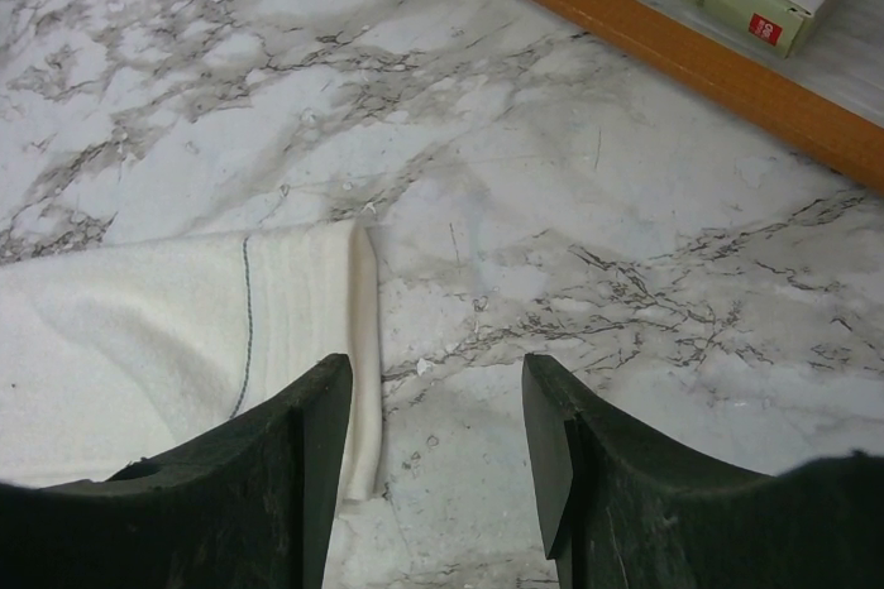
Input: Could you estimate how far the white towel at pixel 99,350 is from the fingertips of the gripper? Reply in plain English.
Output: My estimate: 30.0 centimetres.
